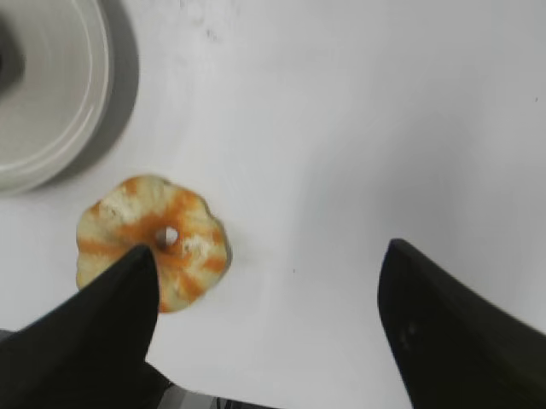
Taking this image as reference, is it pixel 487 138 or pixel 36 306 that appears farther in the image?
pixel 36 306

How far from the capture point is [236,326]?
0.340 m

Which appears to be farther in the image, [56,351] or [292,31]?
[292,31]

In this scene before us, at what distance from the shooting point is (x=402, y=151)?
306 mm

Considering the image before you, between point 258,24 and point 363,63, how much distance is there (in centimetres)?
7.9

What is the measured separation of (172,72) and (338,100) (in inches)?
4.83

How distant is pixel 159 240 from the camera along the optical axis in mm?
313

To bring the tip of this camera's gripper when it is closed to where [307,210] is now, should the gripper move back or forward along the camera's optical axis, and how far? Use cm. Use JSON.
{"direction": "forward", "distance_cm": 19.8}

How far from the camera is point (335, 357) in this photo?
13.32 inches

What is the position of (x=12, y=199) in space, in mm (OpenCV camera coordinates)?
(-207, 9, 333)

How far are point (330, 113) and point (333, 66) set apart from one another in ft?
0.110

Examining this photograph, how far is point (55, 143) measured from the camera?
31.2 centimetres

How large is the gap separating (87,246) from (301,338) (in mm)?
177

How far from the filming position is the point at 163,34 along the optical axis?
0.304m

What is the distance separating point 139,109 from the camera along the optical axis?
1.033 ft

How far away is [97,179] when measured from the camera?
0.326 metres

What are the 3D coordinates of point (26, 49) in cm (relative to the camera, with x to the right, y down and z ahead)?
(-17.9, -10.0, 30.3)

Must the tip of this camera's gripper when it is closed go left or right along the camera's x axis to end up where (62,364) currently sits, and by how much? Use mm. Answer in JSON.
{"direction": "left", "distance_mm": 33}

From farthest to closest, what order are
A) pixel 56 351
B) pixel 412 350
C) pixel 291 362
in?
1. pixel 291 362
2. pixel 412 350
3. pixel 56 351

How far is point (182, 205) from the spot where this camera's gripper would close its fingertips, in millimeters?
199

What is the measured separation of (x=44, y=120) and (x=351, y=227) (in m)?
0.241

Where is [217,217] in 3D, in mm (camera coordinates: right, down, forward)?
(-44, 22, 325)

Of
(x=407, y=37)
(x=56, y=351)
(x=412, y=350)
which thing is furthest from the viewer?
(x=407, y=37)

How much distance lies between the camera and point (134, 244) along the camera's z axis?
0.972ft

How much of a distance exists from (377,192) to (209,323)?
0.558ft

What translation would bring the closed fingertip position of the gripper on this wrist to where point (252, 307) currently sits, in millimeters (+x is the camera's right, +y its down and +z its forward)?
(-17, 70, 215)
